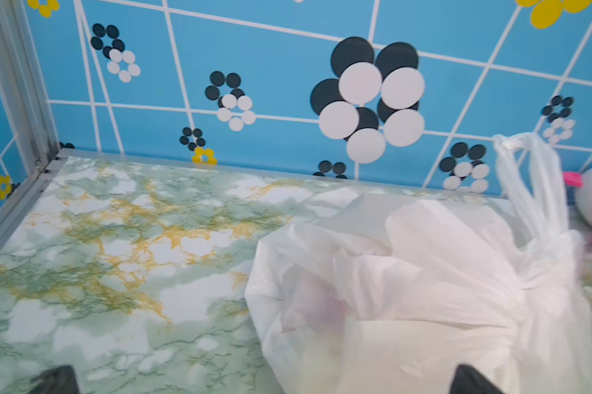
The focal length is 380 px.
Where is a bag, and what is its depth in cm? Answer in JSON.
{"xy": [401, 288], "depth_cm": 25.4}
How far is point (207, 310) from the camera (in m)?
0.369
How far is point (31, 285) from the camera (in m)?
0.372
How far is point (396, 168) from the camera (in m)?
0.562
